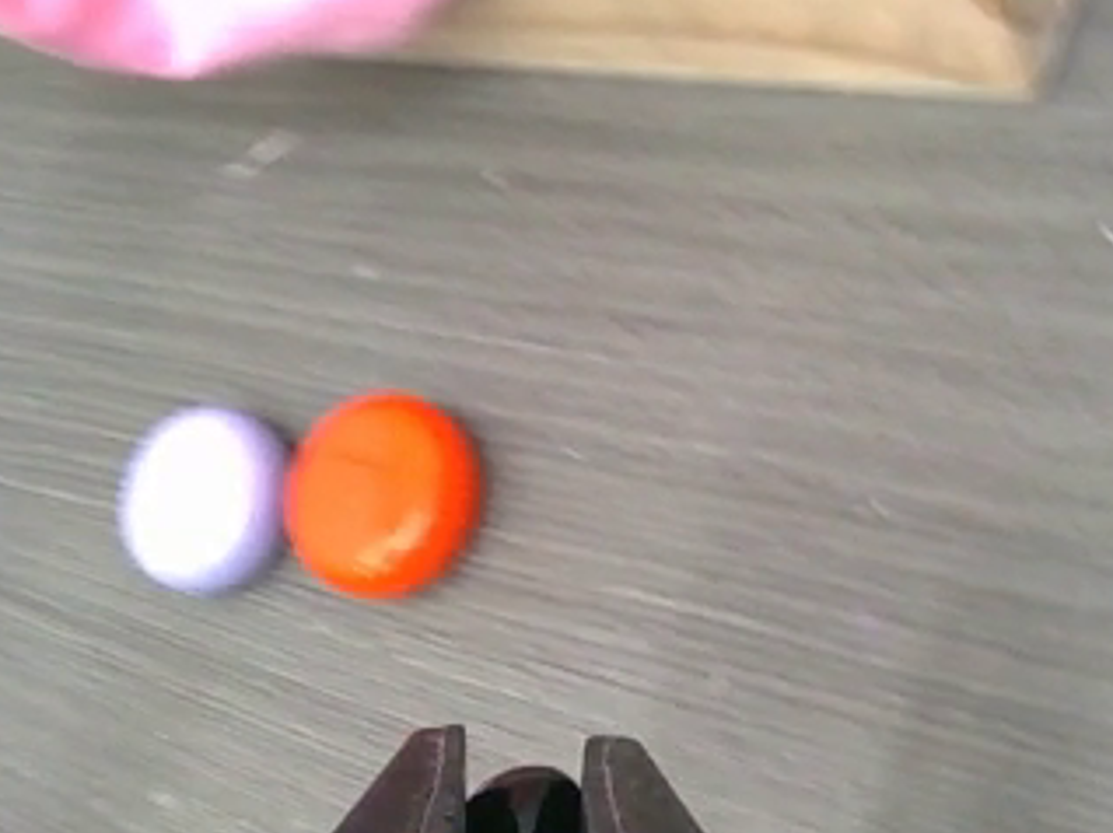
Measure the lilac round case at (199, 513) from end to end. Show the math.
True size ≈ 4.7 cm
Edge pixels: (194, 592), (208, 407)
Apparent size = √((208 - 194)² + (592 - 407)²) = 186 px
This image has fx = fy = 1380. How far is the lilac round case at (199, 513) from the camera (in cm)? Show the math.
Depth = focal length · true size / apparent size = 1380 · 4.7 / 186 = 34.9 cm
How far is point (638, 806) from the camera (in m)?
0.116
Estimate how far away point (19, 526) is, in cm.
40.4
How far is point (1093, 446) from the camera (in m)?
0.263
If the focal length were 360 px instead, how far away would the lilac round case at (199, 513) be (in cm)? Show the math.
Depth = focal length · true size / apparent size = 360 · 4.7 / 186 = 9.1 cm
